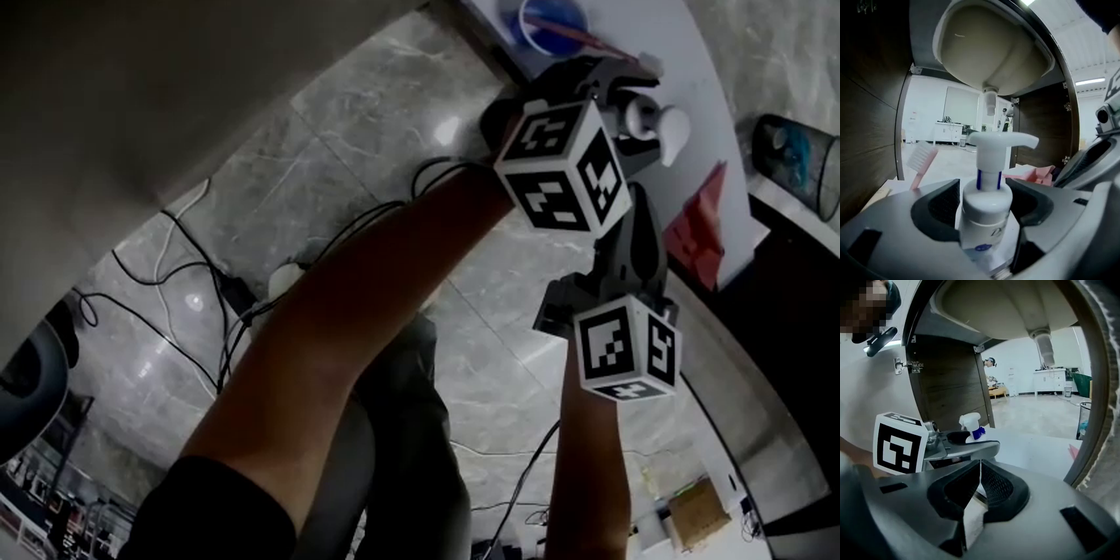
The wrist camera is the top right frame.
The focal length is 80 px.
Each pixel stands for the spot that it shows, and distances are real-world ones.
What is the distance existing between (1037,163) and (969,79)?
2.053 ft

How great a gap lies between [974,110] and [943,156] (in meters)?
3.047

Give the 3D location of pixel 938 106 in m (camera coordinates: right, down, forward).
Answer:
(-1.728, -1.412, 3.063)

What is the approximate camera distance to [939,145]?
100.62 inches

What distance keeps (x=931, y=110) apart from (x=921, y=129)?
872 mm

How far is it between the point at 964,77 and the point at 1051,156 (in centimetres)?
61.8

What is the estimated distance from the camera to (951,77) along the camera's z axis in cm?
39.8

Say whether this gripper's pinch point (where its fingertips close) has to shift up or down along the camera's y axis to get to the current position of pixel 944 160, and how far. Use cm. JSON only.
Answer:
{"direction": "down", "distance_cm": 26.3}

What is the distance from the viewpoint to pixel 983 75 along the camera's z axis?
0.256 metres

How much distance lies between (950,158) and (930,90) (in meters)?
3.221

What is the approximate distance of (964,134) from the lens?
3.717 meters

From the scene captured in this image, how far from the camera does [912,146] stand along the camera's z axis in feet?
6.145

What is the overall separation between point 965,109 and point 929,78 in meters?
2.108

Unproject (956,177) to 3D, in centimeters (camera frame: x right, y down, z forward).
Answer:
(-22.0, 35.6, 72.9)

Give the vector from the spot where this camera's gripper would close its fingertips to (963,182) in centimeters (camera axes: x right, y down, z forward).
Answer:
(-6.7, 9.2, 15.3)

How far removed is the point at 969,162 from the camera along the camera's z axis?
120.3cm

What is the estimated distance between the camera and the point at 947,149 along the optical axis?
207.2cm

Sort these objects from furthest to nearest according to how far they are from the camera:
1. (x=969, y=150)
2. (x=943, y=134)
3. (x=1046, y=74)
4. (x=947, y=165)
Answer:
(x=943, y=134) > (x=969, y=150) > (x=947, y=165) > (x=1046, y=74)

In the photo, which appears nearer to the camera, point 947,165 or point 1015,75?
point 1015,75

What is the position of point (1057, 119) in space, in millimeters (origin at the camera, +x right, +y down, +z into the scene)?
(456, -121, 373)

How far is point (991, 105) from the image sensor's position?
0.302 meters

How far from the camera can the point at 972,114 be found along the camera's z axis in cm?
384.6

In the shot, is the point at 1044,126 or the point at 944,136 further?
the point at 944,136

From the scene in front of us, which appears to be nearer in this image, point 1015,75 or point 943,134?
point 1015,75

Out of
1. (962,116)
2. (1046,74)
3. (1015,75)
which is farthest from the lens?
(962,116)

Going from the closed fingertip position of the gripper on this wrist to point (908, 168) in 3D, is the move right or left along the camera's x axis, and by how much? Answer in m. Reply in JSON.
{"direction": "left", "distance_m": 0.795}

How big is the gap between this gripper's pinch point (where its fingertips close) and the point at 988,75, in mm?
320
